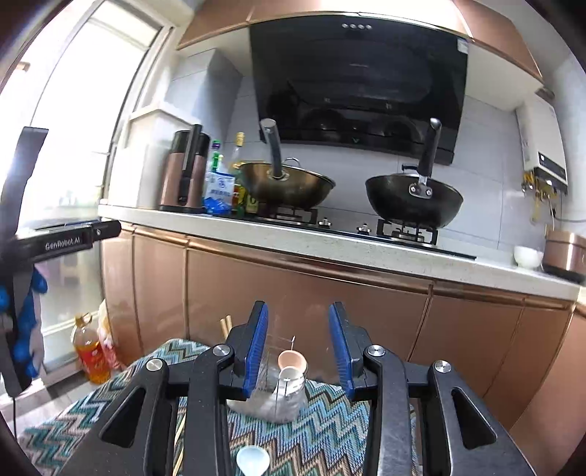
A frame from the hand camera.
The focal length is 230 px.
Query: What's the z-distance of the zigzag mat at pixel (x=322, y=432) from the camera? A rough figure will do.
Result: 0.30 meters
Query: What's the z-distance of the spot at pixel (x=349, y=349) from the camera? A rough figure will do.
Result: 0.08 meters
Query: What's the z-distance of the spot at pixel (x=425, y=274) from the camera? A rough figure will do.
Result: 0.38 meters
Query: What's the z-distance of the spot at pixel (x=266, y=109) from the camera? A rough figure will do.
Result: 0.86 meters
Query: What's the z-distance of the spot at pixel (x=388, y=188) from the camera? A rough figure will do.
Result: 0.56 meters
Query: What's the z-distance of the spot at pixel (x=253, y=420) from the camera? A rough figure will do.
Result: 0.32 meters
